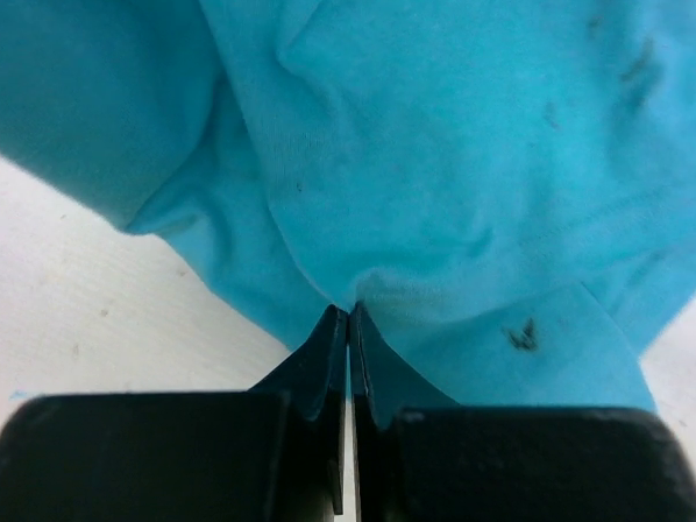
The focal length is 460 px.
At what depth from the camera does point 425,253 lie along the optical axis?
0.158m

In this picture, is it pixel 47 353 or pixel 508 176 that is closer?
pixel 508 176

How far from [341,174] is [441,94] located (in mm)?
41

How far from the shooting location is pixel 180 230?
0.160 metres

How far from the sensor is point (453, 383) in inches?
6.58

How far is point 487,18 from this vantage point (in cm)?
13.9

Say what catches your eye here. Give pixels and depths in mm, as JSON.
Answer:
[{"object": "turquoise t-shirt", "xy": [437, 149], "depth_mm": 150}]

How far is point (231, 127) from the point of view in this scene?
5.99 inches

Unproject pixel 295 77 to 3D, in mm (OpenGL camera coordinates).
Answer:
(-17, 58, -144)

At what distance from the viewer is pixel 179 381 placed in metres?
0.184

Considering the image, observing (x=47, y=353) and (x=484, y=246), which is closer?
(x=484, y=246)

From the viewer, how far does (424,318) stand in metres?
0.164

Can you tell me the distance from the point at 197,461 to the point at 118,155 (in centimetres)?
11.3

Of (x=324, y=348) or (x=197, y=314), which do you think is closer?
(x=324, y=348)

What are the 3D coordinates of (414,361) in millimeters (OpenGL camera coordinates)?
(25, -37, -170)

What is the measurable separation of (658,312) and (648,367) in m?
0.024

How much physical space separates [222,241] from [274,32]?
7.0 centimetres

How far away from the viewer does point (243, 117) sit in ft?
0.489
